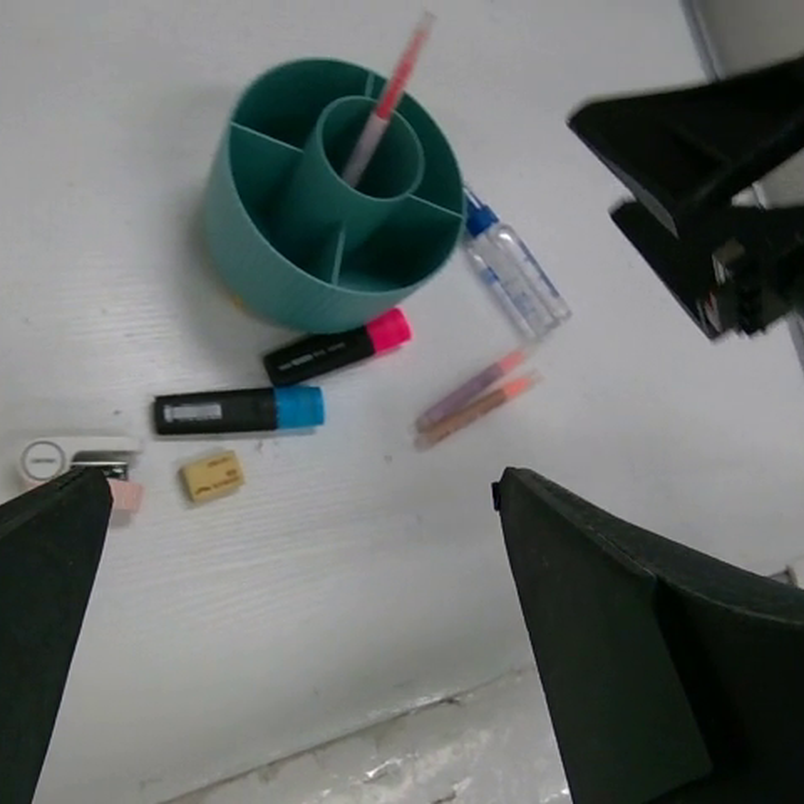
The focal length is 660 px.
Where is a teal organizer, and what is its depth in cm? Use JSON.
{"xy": [317, 252], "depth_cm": 38.4}
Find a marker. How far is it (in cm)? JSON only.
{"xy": [314, 355], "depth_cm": 42.2}
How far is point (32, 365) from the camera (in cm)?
37.1
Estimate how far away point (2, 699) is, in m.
0.103
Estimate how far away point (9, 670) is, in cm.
10.5
